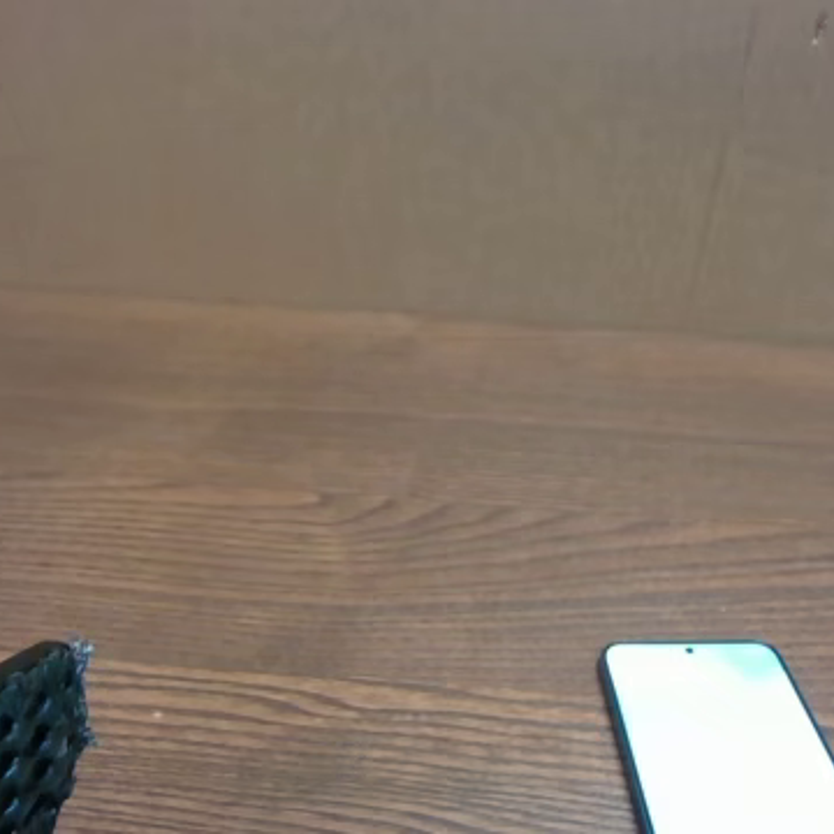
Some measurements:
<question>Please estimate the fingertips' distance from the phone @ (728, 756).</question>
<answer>23.0 cm</answer>
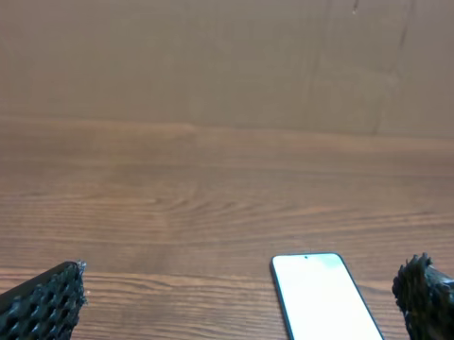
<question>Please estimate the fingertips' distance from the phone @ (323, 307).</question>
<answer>22.0 cm</answer>
